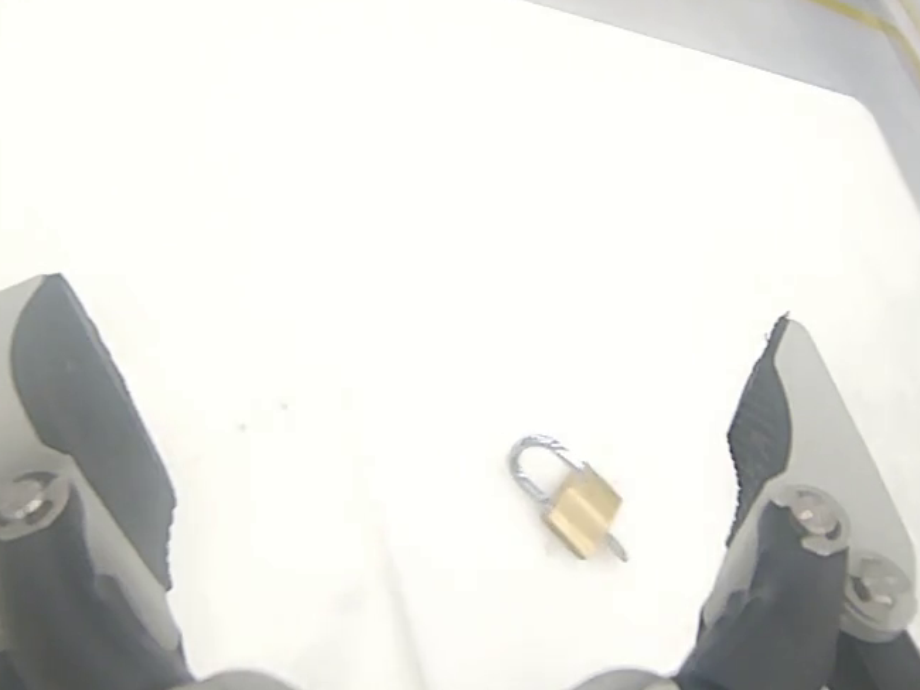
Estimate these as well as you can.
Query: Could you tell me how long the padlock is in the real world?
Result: 9.3 cm
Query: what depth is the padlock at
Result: 38.9 cm
